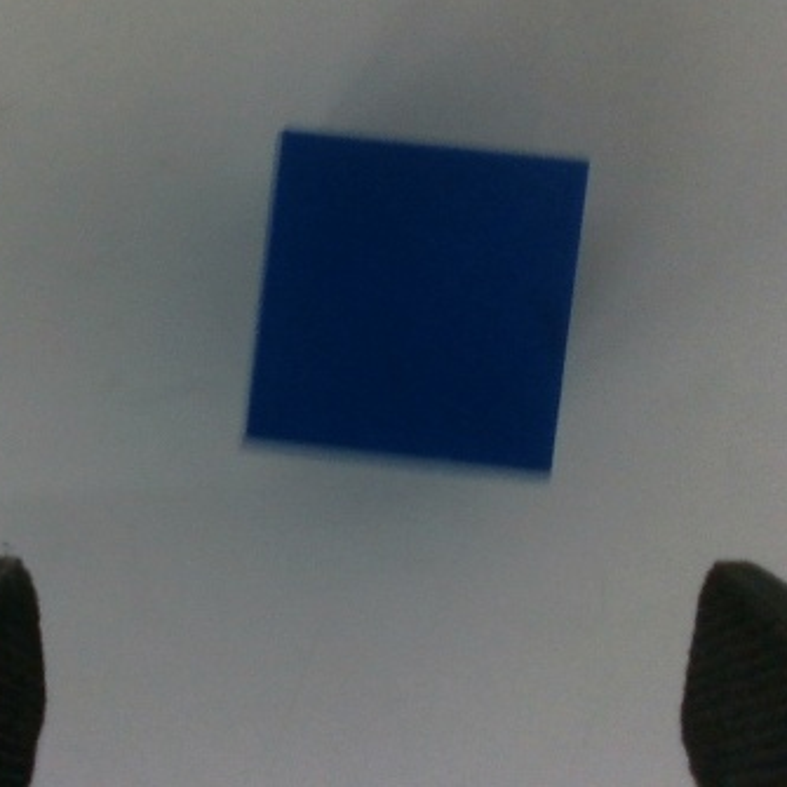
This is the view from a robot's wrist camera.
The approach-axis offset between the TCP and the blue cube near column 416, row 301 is 59 millimeters.
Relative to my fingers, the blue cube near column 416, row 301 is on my right.
